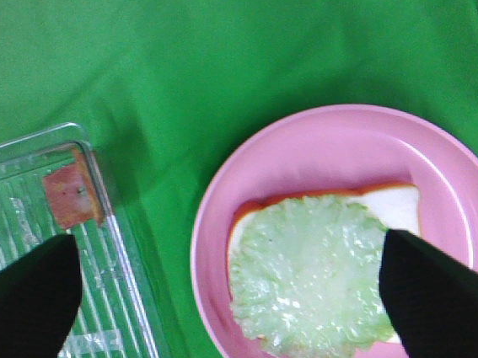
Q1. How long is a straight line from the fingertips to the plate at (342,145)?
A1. Around 18.8 centimetres, I'd say.

